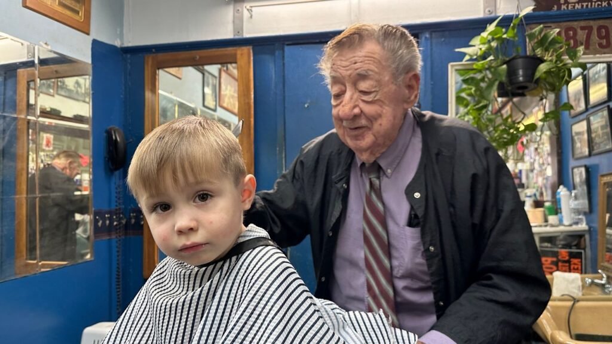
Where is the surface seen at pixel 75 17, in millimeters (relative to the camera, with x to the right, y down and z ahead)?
(-1484, -996, 2791)

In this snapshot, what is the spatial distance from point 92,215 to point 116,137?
564 mm

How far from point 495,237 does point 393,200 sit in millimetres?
321

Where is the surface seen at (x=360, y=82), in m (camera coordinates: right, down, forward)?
(0.17, -0.27, 1.33)

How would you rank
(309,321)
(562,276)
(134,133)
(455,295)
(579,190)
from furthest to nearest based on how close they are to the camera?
(134,133) > (579,190) > (562,276) > (455,295) > (309,321)

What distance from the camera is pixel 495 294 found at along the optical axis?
114 centimetres

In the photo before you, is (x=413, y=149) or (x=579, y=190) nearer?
(x=413, y=149)

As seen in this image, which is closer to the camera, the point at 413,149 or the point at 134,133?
the point at 413,149

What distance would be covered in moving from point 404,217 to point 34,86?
2.20 metres

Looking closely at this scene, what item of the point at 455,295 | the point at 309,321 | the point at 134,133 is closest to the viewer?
the point at 309,321

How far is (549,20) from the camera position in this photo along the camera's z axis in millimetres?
2674

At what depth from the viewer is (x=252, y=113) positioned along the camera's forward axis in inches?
121

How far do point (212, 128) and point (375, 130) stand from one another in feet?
1.78

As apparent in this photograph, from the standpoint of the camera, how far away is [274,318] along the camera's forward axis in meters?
0.96

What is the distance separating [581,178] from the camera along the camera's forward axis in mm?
2562

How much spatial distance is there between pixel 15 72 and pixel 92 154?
0.77 metres

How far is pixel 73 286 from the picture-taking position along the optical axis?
2717 millimetres

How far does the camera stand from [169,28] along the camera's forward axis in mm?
3230

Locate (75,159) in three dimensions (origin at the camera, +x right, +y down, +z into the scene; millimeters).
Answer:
(-1460, -81, 2754)

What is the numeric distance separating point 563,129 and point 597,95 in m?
0.40

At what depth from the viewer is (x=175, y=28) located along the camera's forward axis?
322 cm

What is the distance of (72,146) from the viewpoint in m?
2.74
